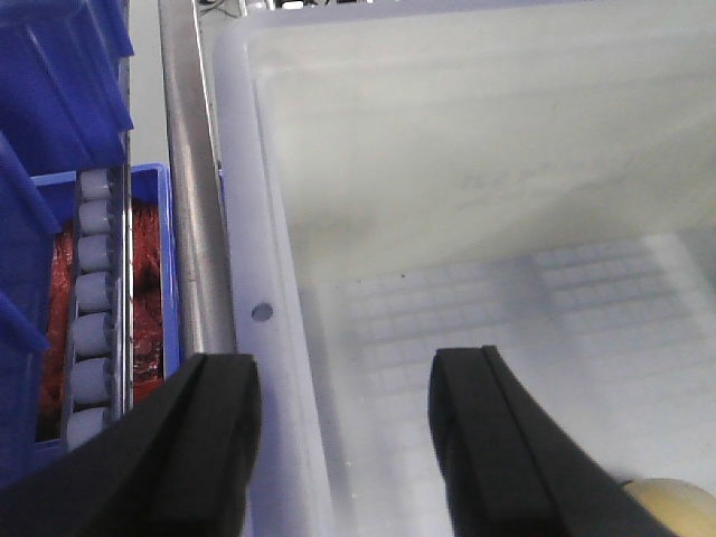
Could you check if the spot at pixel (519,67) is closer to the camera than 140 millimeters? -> No
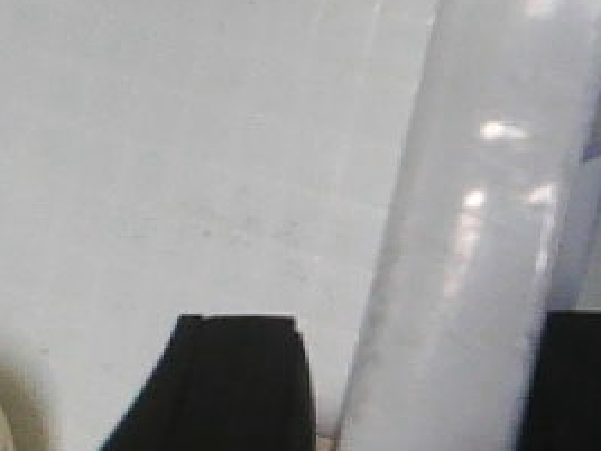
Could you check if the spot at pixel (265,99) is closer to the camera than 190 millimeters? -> No
